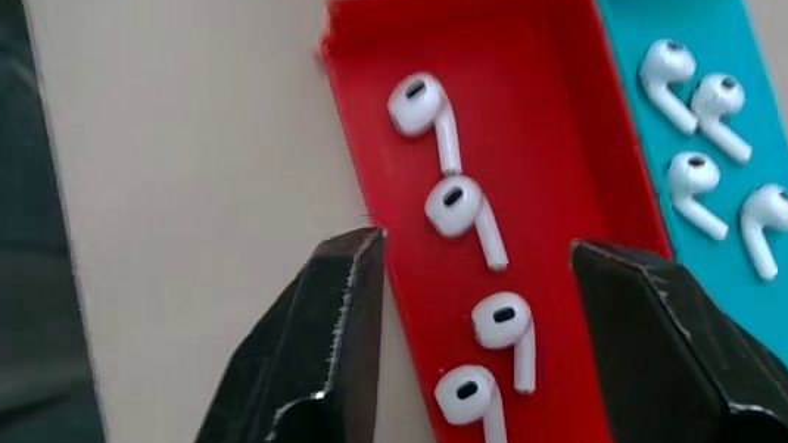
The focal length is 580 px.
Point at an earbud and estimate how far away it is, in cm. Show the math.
Location: (466, 392)
Endpoints: (457, 425), (502, 404)
Span in the image = sqrt((502 - 457)^2 + (425 - 404)^2) = 50 px
Physical span: about 1.4 cm
Distance from the camera = focal length * physical span / span in the image = 580 * 1.4 / 50 = 16.2 cm
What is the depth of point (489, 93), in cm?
18.7
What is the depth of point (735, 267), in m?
0.197
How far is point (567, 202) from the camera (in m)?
0.190
